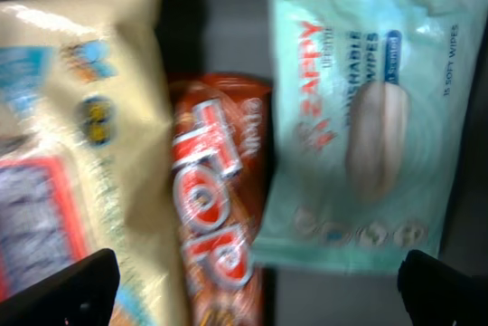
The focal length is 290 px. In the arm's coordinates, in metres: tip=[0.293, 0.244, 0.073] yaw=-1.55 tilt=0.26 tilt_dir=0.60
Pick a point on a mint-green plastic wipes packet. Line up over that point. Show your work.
Mint-green plastic wipes packet: at (376, 55)
Where the gripper would land: (267, 215)
Gap right in the image: about 0.037 m
Gap up in the image: about 0.068 m
Image right, in the arm's axes = (cos(yaw), sin(yaw)) = (cos(-1.55), sin(-1.55)) = (0.021, -1.000)
Image up, in the arm's axes = (-sin(yaw), cos(yaw)) = (1.000, 0.021)
Move = gap right * image right + gap up * image up = 0.037 * (0.021, -1.000) + 0.068 * (1.000, 0.021) = (0.069, -0.036) m
New position = tip + move = (0.293, 0.244) + (0.069, -0.036) = (0.362, 0.208) m
Distance to move = sqrt(0.069^2 + (-0.036)^2) = 0.078 m
Lined up to begin with (within 0.02 m)? 0.078 >= 0.02, so no
